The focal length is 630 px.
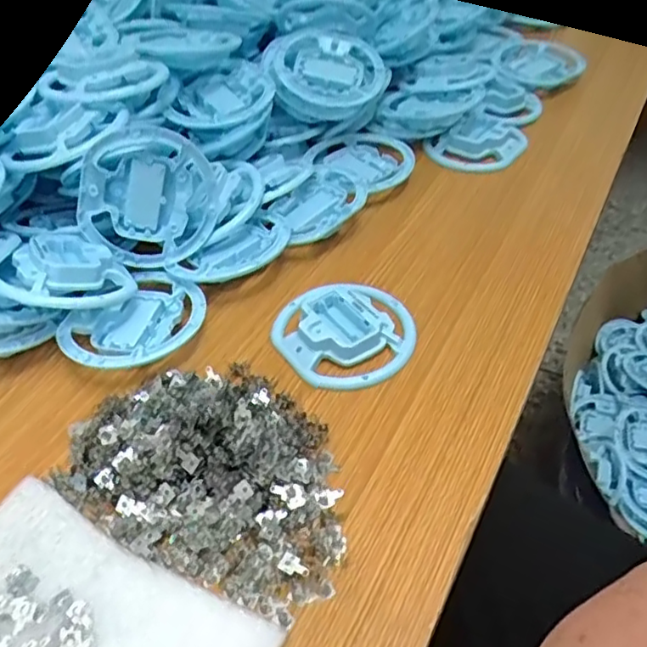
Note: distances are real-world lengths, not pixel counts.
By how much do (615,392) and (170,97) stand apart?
0.766m

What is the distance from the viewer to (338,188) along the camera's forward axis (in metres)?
0.553

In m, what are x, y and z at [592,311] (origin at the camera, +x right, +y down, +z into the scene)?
(0.437, -0.020, 1.016)

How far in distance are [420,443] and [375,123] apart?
37.0 centimetres

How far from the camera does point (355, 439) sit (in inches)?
15.68

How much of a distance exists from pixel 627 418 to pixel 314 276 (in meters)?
0.571

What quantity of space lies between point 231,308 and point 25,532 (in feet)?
0.686

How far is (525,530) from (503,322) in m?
0.154

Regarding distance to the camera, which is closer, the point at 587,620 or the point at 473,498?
the point at 587,620

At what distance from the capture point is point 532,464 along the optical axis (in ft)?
4.090

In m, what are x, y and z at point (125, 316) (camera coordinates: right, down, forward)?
(-0.151, -0.006, 0.477)

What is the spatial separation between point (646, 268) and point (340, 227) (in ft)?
2.192

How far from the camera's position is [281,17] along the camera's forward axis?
65.9 centimetres

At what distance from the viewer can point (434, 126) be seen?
0.622 metres

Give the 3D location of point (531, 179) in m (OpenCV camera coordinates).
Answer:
(0.215, -0.149, 0.646)

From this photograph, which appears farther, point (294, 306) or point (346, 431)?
point (294, 306)

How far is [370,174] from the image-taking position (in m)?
0.592

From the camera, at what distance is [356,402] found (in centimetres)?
42.2

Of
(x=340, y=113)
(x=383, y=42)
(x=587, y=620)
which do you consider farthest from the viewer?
(x=383, y=42)

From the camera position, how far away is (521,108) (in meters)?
0.640

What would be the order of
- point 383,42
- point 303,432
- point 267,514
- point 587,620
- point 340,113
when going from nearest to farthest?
point 587,620 < point 267,514 < point 303,432 < point 340,113 < point 383,42

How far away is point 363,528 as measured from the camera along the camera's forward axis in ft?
1.164
